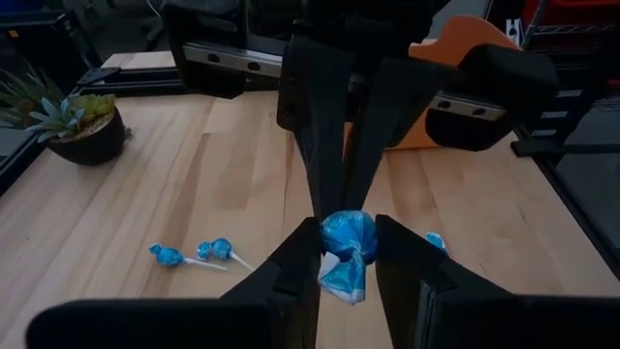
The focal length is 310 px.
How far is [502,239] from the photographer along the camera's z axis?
13.36 inches

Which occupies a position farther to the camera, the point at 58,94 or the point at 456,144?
the point at 58,94

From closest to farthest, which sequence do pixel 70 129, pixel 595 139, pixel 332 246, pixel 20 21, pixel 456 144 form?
1. pixel 332 246
2. pixel 456 144
3. pixel 70 129
4. pixel 595 139
5. pixel 20 21

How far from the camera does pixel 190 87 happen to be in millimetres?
176

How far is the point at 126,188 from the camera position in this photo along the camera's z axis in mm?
419

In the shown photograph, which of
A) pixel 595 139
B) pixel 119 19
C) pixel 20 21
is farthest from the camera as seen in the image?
pixel 119 19

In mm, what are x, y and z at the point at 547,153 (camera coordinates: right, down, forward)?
(319, -32, 419)

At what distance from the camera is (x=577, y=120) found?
595 mm

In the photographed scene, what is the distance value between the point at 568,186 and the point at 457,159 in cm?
13.2

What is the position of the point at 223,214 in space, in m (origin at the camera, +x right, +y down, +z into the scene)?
(-0.108, 0.045, 0.381)

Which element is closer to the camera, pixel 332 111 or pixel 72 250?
pixel 332 111

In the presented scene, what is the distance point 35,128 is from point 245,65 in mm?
366

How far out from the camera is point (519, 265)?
0.32m

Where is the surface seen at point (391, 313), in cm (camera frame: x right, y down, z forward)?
(2.1, 3.6, 8.3)

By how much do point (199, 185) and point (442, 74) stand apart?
1.139ft

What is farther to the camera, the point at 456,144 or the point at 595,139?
the point at 595,139

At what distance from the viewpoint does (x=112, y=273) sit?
0.33 metres

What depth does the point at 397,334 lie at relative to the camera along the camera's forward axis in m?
0.08

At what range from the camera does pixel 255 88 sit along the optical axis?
0.57m

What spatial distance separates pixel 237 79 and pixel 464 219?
0.30 m

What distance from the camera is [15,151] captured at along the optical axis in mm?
453

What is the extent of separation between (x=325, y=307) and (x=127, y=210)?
276 millimetres

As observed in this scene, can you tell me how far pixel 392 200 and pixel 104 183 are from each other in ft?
1.27
